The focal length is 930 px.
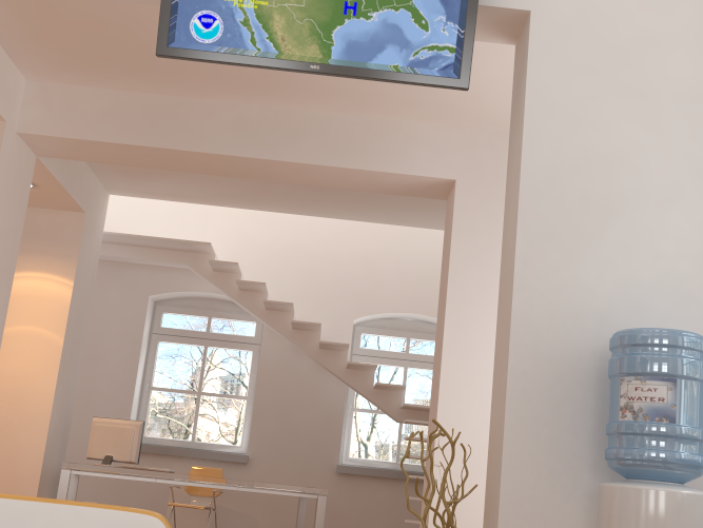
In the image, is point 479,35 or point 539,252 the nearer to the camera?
point 539,252

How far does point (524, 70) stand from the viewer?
4.30 m

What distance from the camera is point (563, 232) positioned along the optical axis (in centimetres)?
406

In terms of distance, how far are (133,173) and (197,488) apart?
327cm

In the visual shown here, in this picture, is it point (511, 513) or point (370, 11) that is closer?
point (511, 513)

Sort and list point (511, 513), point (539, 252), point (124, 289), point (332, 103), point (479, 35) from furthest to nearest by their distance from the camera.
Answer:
point (124, 289), point (332, 103), point (479, 35), point (539, 252), point (511, 513)

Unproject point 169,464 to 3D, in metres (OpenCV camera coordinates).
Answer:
(-1.95, 2.15, 10.01)

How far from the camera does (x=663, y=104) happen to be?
13.8 ft

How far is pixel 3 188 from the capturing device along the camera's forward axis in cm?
654

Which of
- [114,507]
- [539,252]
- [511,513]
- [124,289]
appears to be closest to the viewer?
[114,507]

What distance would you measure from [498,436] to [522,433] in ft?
0.49

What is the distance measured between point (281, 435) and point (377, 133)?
448 centimetres

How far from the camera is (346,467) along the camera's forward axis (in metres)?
9.98

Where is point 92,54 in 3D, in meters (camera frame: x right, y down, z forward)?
(-1.72, -1.39, 6.21)

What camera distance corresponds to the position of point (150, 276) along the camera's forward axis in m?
10.5

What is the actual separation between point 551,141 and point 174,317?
9.04 meters

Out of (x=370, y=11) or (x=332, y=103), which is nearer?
(x=370, y=11)

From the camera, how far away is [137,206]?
34.9 feet

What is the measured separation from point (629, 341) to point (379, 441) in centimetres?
887

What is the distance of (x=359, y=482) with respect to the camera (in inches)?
395

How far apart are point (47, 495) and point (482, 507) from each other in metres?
4.23

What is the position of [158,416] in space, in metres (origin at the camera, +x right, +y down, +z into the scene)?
(-2.51, 1.99, 12.19)

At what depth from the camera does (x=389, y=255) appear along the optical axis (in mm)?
10608
